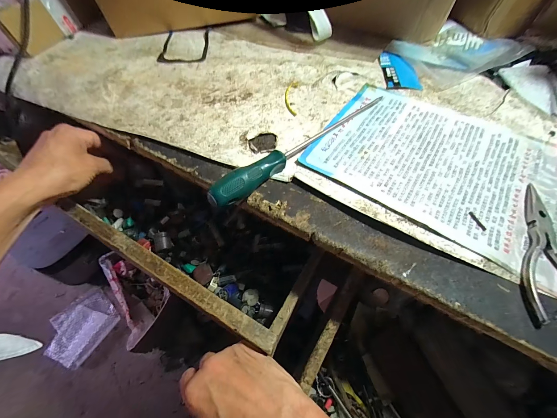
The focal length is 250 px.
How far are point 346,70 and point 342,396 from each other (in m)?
0.47

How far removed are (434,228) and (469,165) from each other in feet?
0.36

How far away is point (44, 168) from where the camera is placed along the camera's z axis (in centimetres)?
27.3

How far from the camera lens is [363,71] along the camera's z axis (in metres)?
0.41

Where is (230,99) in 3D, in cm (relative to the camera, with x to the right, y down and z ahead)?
(-6.9, -15.8, 36.1)

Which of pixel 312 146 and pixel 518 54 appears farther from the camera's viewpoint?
pixel 518 54

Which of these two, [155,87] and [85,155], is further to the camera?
[155,87]

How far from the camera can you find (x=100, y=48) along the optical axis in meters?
0.43

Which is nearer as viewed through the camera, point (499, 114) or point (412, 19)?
point (499, 114)

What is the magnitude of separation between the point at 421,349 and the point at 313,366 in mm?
156

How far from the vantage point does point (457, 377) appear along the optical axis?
312mm

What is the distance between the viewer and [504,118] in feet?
1.10

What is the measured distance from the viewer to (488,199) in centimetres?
27.5

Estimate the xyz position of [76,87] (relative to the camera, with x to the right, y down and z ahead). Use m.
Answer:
(-0.296, -0.178, 0.366)

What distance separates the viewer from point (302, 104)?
360 mm

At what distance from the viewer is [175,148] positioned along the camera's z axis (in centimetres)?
31.0

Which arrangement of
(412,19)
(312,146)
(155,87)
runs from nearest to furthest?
(312,146)
(155,87)
(412,19)

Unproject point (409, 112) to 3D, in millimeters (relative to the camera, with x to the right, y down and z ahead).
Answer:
(185, -137, 353)

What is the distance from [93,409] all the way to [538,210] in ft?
3.92

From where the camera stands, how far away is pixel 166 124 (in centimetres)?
33.0

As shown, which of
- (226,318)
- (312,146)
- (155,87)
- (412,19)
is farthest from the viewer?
(412,19)

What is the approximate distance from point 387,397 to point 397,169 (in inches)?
11.24

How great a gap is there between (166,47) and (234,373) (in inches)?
20.01
